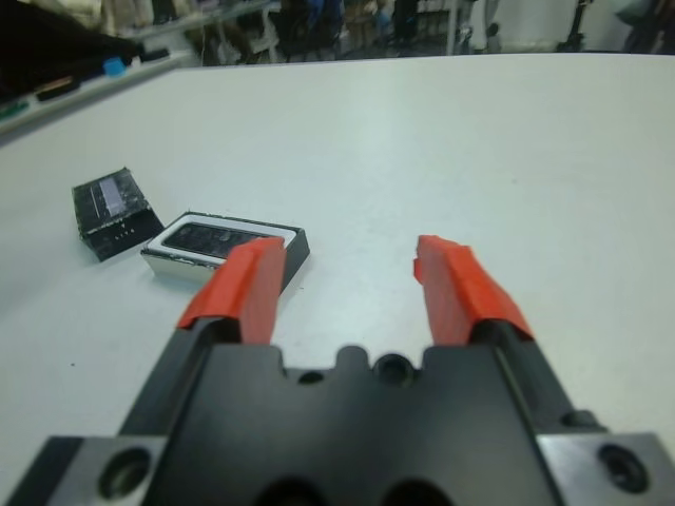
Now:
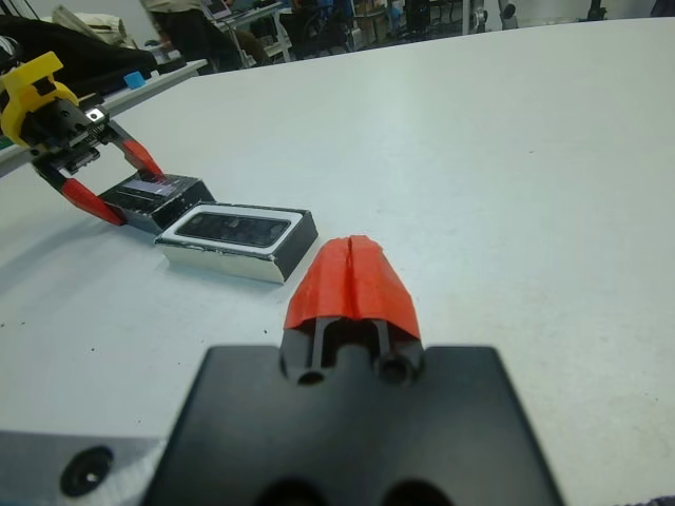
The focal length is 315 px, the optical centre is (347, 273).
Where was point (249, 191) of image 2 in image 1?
[238, 200]
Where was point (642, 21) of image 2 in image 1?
[626, 57]
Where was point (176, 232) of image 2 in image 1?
[163, 243]
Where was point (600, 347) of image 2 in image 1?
[578, 381]
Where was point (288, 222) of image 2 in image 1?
[282, 239]
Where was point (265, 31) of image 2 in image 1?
[252, 25]
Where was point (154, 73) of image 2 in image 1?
[135, 62]
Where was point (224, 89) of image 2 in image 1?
[210, 86]
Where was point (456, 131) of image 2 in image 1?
[445, 154]
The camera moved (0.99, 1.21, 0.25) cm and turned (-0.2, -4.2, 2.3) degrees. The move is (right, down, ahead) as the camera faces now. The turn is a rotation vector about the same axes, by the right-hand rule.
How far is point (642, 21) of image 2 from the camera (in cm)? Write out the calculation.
Match in image 1: (626, 57)
Lens distortion: too large to triangulate
Estimated depth: about 38.7 cm
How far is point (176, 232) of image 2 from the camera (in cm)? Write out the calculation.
Match in image 1: (163, 243)
Lens distortion: small
With the camera's turn undone = (163, 243) rotated by (0.2, 4.2, -2.3) degrees = (192, 250)
Shift in y = 250 - 232 = 18 px
Pixels from centre = 250 - 273 = -23 px
Depth = (focal length * move down - pixels from centre * move ahead) / shift = (315 * 1.21 - (-23) * 0.25) / 18 = (381.15 - (-5.75)) / 18 = 386.9 / 18 = 21.5 cm
